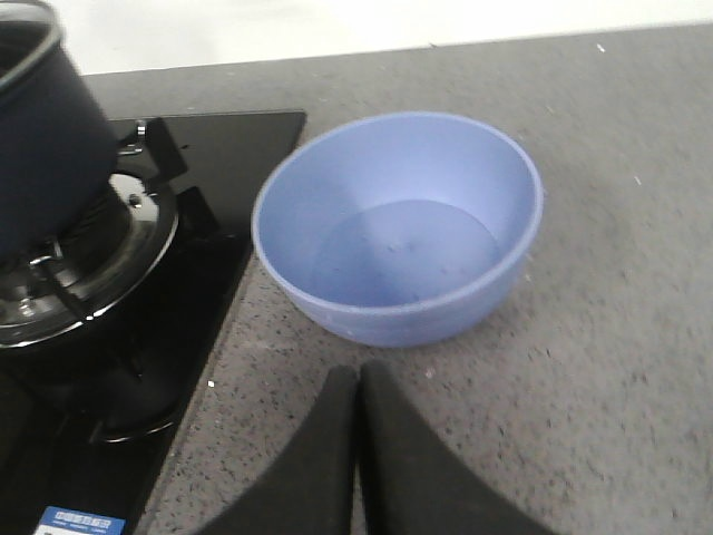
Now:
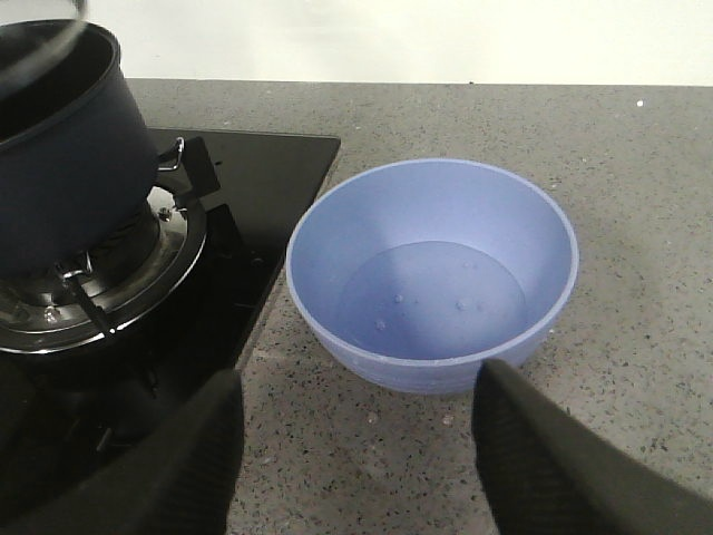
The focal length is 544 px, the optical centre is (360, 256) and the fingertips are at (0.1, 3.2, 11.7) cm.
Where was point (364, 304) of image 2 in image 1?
[339, 266]
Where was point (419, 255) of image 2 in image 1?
[391, 215]
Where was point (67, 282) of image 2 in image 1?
[36, 269]
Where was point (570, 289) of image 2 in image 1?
[536, 224]
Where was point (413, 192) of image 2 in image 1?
[378, 150]
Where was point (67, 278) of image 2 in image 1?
[35, 264]
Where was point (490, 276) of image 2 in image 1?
[462, 228]
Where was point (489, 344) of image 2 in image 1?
[459, 286]
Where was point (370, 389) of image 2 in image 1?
[351, 350]
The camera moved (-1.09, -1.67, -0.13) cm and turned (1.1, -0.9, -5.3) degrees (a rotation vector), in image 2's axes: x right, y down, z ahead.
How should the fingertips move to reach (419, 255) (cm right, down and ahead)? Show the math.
Same point in image 1: (391, 215)
Lens distortion: small
Without the rotation = (391, 215) rotated by (-1.1, 0.9, 5.3) degrees = (403, 229)
Parallax in y = 229 - 255 = -26 px
Pixels from centre = 229 - 256 = -27 px
Depth = (focal length * move down - pixels from centre * move ahead) / parallax = (544 * (-1.67) - (-27) * (-0.13)) / (-26) = (-908.48 - 3.51) / (-26) = -911.99 / (-26) = 35.1 cm
Right of the camera = (x - centre x) * depth / focal length = (419 - 360) * 35.1 / 544 = 3.8 cm
Down from the camera = (y - centre y) * depth / focal length = (255 - 256) * 35.1 / 544 = -0.1 cm
From the fingertips = (right, down, depth) - fingertips = (3.8, -0.1, 35.1) - (0.1, 3.2, 11.7) = (3.7, -3.3, 23.4) cm
Is that point where the fingertips would close? no
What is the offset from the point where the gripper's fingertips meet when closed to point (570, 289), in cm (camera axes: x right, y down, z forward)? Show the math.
Same point in image 1: (536, 224)
Lens distortion: small
Without the rotation = (536, 224) rotated by (-1.1, 0.9, 5.3) degrees = (547, 251)
Parallax in y = 251 - 289 = -38 px
Pixels from centre = 251 - 256 = -5 px
Depth = (focal length * move down - pixels from centre * move ahead) / parallax = (544 * (-1.67) - (-5) * (-0.13)) / (-38) = (-908.48 - 0.65) / (-38) = -909.13 / (-38) = 23.9 cm
Right of the camera = (x - centre x) * depth / focal length = (570 - 360) * 23.9 / 544 = 9.2 cm
Down from the camera = (y - centre y) * depth / focal length = (289 - 256) * 23.9 / 544 = 1.4 cm
From the fingertips = (right, down, depth) - fingertips = (9.2, 1.4, 23.9) - (0.1, 3.2, 11.7) = (9.1, -1.8, 12.2) cm
Is that point where the fingertips would close? no
